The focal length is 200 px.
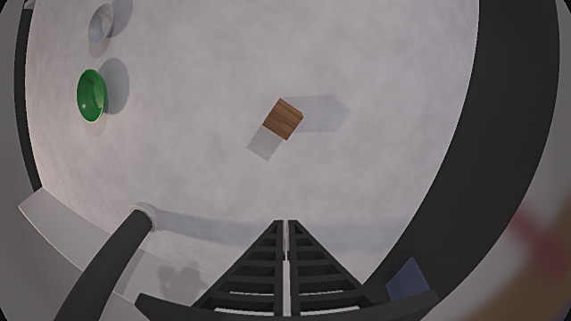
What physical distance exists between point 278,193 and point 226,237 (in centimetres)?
18.4

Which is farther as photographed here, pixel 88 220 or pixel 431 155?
pixel 88 220

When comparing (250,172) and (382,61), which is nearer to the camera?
(382,61)

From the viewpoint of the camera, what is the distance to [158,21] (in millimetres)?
250

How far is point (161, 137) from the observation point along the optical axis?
34.0 centimetres

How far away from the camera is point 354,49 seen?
277mm

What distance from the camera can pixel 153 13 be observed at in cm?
24.2

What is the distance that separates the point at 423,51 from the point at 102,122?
69.5cm

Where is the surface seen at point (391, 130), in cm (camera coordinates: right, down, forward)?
(19.4, -5.5, 32.9)

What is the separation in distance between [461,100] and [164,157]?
2.090ft

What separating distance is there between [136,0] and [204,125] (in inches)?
12.38

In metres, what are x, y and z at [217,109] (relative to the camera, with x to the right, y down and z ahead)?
(-0.116, -0.088, 0.320)

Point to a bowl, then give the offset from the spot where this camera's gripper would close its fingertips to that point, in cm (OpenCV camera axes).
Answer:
[91,95], offset (-45.6, -18.5, 19.5)

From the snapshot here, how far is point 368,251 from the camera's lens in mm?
454

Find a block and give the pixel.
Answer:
(283, 119)

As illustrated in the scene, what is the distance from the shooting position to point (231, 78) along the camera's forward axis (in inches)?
11.78

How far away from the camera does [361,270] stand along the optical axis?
19.29 inches

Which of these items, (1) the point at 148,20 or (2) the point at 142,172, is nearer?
(1) the point at 148,20

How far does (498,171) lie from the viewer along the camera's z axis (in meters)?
1.33
